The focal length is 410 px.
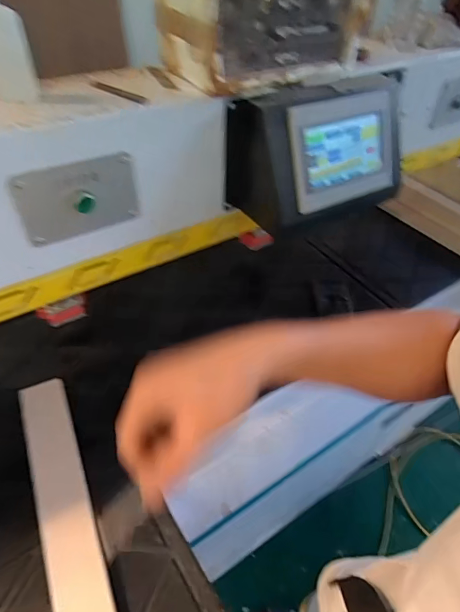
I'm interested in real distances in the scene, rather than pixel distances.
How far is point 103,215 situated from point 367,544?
1370mm

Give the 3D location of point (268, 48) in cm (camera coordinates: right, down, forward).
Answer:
(5.4, -35.1, 56.5)

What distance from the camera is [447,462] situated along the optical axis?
58.44 inches

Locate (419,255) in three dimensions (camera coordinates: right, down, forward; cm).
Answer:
(52.0, -13.8, 110.5)

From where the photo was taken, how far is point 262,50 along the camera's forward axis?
0.562 m

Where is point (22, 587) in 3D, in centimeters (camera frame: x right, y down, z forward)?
(-27.7, 37.7, 56.4)

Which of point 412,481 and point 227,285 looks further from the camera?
point 412,481

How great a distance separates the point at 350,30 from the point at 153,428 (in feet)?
2.075

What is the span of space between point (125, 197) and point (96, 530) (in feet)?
1.532

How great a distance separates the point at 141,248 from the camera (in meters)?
0.641

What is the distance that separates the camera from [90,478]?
26.68 inches

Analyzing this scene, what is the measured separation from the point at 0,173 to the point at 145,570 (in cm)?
53.8

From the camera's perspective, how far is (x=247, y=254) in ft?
3.381

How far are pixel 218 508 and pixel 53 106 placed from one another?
2.233 feet

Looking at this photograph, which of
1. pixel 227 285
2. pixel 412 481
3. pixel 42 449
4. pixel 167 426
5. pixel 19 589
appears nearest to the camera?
pixel 167 426

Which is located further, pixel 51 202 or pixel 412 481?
pixel 412 481

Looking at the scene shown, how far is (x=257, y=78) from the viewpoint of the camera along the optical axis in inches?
22.37

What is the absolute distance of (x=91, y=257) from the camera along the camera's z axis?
61.0cm

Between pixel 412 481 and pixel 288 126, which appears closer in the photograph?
pixel 288 126

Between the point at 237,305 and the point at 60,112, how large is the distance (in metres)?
0.568

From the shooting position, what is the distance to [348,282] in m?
1.002

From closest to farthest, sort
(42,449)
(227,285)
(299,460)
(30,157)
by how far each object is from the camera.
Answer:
(30,157), (42,449), (299,460), (227,285)

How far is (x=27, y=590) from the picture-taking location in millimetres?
562
